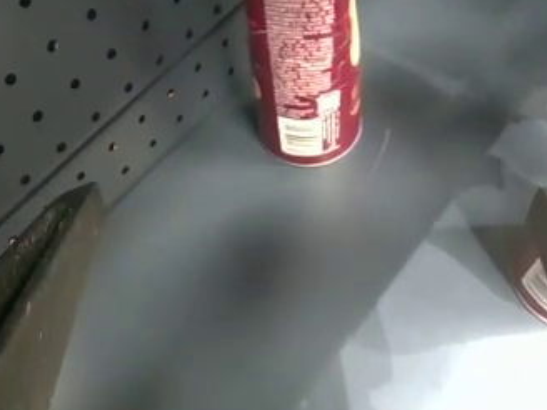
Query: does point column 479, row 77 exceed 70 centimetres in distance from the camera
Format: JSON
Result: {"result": false}
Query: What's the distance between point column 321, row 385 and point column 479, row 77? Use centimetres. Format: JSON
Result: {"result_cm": 24.3}
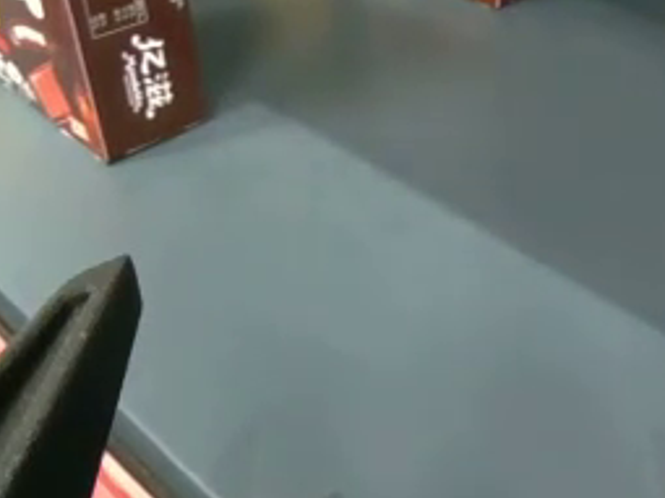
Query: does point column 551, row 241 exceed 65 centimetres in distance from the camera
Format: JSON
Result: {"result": false}
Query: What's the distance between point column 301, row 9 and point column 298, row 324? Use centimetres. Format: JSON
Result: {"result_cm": 23.5}
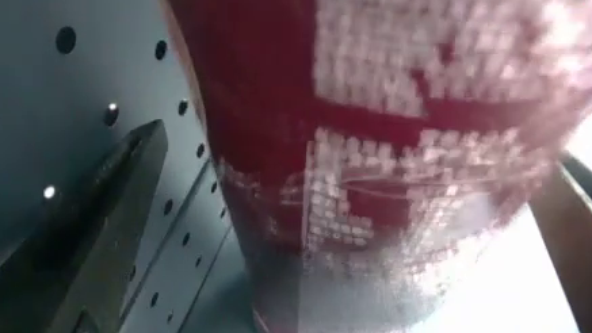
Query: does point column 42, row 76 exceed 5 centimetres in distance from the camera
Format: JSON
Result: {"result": true}
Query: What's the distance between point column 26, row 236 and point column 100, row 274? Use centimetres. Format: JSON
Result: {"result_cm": 1.8}
